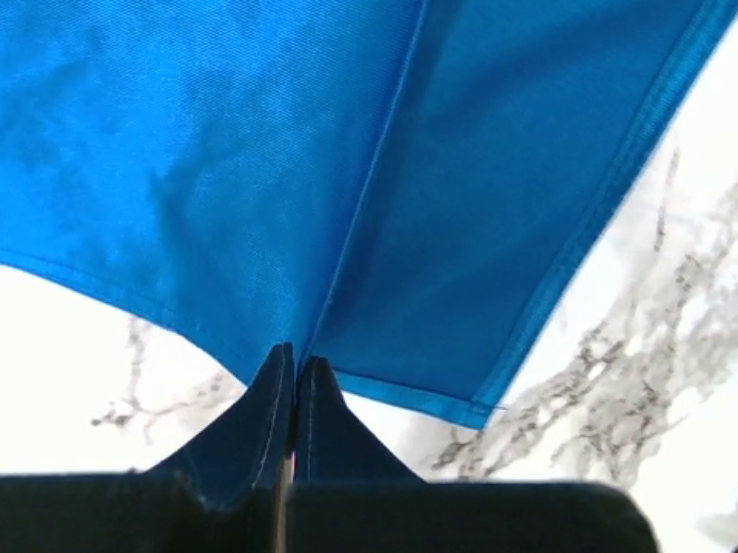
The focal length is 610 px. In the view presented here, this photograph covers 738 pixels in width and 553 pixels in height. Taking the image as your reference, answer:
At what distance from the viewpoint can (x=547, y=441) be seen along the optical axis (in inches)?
7.55

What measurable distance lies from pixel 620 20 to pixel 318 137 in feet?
0.25

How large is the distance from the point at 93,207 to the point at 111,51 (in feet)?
0.14

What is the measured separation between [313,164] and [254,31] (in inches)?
1.38

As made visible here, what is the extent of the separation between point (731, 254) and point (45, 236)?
0.632ft

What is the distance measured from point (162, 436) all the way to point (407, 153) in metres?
0.13

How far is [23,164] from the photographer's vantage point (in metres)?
0.17

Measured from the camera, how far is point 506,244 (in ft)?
0.54

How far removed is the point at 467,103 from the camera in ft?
0.49

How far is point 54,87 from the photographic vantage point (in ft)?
0.51

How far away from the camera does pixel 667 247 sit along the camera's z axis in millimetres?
163

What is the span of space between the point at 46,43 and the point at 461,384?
0.487 ft

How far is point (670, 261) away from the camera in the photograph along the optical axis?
0.17m

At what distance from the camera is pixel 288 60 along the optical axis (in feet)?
0.49

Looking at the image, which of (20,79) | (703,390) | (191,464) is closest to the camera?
(191,464)

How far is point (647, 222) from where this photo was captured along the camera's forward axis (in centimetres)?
16.1

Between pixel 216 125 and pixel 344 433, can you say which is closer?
pixel 344 433

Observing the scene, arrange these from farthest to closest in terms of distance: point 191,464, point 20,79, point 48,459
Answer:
point 48,459
point 20,79
point 191,464

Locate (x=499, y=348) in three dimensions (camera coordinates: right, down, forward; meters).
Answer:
(0.038, 0.021, 0.178)

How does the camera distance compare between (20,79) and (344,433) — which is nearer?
(344,433)

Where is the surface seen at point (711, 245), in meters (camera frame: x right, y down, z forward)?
(0.089, -0.008, 0.162)

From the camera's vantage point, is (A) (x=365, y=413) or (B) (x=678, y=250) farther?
(A) (x=365, y=413)

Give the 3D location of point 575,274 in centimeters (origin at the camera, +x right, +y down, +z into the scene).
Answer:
(5.6, 0.0, 16.8)
